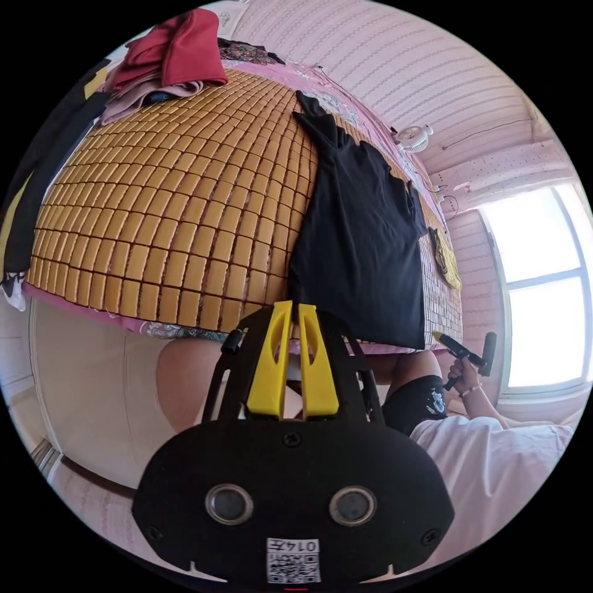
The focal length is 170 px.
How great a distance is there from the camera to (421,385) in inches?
17.29

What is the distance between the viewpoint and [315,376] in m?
0.07

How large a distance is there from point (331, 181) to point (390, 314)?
33.2 cm

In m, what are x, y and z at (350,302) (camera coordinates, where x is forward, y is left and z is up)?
(0.311, -0.096, 0.001)

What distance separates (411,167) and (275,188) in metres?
1.37

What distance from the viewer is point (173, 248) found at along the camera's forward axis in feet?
0.57

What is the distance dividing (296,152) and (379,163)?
15.34 inches

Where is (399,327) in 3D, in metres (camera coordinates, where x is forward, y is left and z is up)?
(0.400, -0.261, -0.061)

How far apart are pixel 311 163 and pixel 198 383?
45.8cm

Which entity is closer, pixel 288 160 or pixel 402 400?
pixel 288 160

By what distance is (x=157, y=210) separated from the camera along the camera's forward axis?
0.533 ft

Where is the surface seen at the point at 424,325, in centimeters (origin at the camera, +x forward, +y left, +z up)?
(48.6, -42.1, -7.3)

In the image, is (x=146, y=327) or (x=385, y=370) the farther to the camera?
(x=385, y=370)

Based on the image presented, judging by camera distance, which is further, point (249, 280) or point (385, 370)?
point (385, 370)

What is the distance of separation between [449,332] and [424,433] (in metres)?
0.69

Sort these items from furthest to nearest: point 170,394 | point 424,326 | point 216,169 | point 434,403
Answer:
point 424,326 > point 434,403 > point 216,169 > point 170,394

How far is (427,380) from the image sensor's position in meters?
0.45

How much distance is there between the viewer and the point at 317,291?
0.897ft

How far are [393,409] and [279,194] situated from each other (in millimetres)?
626

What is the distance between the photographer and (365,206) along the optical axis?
15.35 inches

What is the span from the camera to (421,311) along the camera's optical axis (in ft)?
1.57

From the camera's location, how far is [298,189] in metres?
0.28

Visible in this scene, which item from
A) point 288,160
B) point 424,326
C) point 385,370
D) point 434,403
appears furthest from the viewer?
point 385,370
